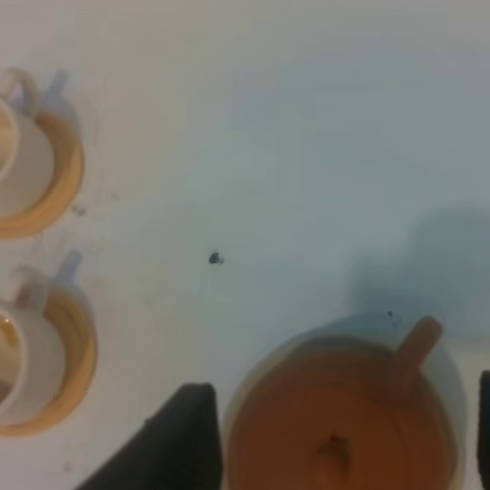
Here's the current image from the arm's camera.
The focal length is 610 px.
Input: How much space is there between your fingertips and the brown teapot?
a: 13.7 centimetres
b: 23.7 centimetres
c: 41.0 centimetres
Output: a: 13.7 centimetres
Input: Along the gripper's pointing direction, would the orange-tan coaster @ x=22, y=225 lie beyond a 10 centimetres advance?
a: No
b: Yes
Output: b: Yes
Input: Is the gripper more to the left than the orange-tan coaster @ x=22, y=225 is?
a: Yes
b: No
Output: b: No
